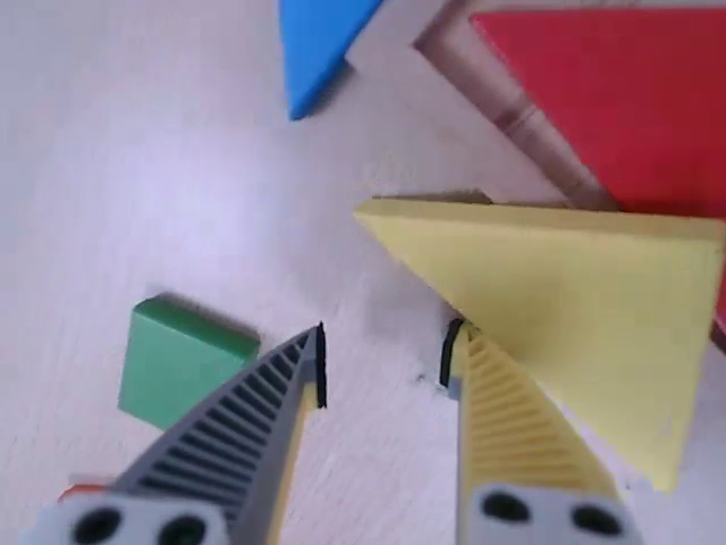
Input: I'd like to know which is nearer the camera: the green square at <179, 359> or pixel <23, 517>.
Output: green square at <179, 359>
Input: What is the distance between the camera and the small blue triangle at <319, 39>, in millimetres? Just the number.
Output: 111
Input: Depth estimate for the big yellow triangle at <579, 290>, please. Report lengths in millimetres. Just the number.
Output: 110
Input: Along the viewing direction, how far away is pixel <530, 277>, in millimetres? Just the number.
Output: 113
